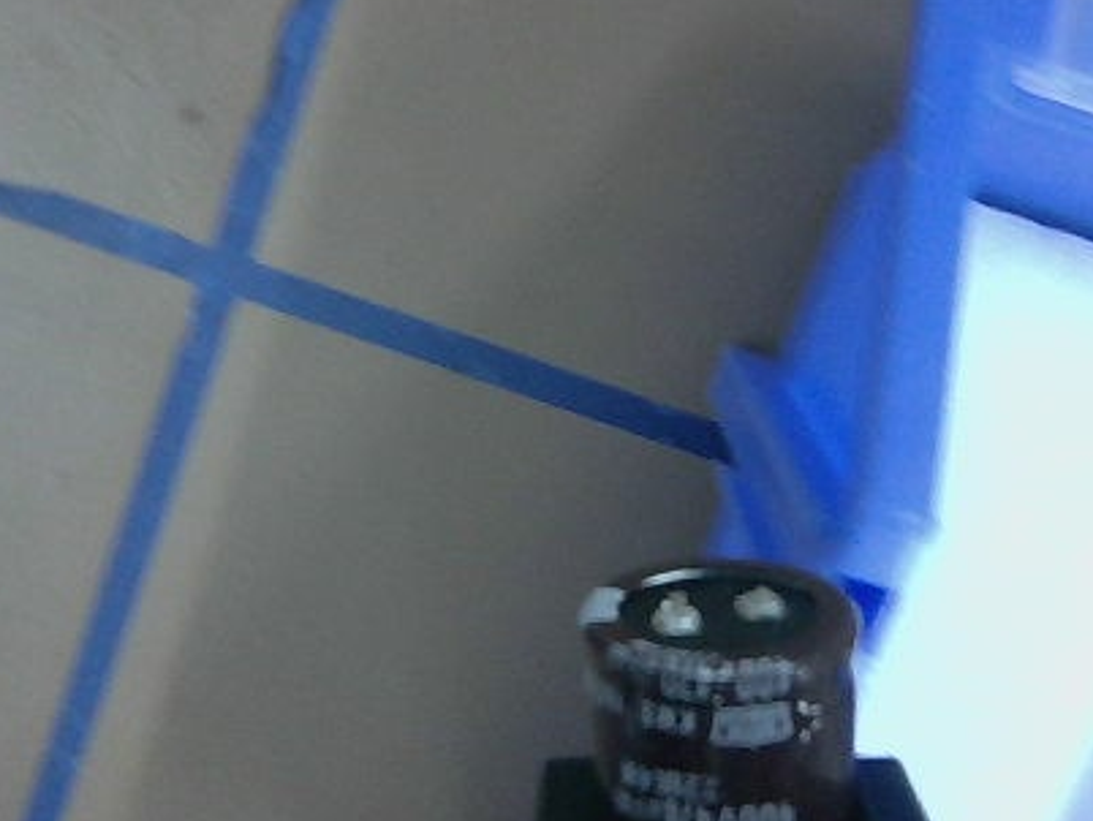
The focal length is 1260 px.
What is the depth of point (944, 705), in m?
0.335
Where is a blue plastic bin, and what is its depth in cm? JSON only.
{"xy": [1083, 104], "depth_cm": 24.9}
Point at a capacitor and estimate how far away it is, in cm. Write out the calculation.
Pixel: (719, 656)
Opposite edges: (604, 791), (849, 791)
Size in the image = 849 - 604 = 245 px
Actual size ~ 2.7 cm
Distance = focal length * actual size / size in the image = 1260 * 2.7 / 245 = 13.9 cm
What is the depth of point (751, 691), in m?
0.134
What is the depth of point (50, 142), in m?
0.293
